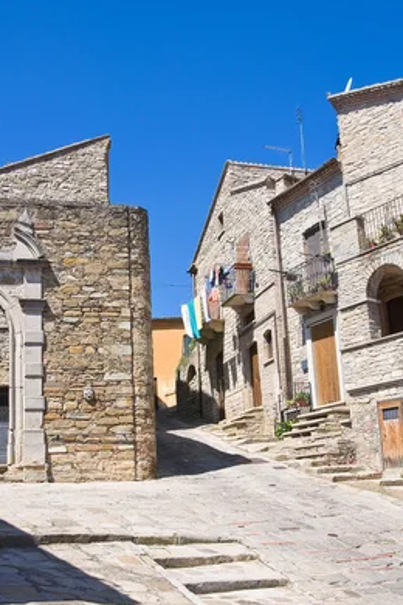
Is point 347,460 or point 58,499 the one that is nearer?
point 58,499

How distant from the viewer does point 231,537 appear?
807 cm

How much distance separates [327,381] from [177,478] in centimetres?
775

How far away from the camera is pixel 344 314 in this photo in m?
18.1

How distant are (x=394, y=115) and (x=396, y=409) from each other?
26.4ft

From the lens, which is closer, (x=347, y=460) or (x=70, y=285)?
(x=70, y=285)

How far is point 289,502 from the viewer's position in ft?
35.6

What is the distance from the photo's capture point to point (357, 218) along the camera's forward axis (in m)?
18.7

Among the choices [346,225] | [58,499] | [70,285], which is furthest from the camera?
[346,225]

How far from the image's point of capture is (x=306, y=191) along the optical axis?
21.3 metres

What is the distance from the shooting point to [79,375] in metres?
12.6

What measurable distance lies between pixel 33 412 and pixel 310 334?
1020 cm

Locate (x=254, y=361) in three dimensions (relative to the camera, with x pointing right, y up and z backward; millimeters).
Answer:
(1799, -1992, -23700)

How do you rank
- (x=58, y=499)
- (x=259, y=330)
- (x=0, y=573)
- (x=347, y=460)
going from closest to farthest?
1. (x=0, y=573)
2. (x=58, y=499)
3. (x=347, y=460)
4. (x=259, y=330)

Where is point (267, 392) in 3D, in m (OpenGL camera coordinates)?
(2.06, -2.81, -21.91)

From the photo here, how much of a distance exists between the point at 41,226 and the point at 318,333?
9496 mm

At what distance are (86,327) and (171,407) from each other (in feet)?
66.4

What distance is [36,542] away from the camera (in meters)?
6.71

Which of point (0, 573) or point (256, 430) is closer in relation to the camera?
point (0, 573)

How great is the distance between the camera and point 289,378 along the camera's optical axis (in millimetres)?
20926

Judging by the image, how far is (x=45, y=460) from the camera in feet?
39.0

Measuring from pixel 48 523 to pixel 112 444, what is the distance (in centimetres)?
468

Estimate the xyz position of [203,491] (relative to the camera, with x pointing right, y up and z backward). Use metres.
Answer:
(0.04, -3.10, -11.38)
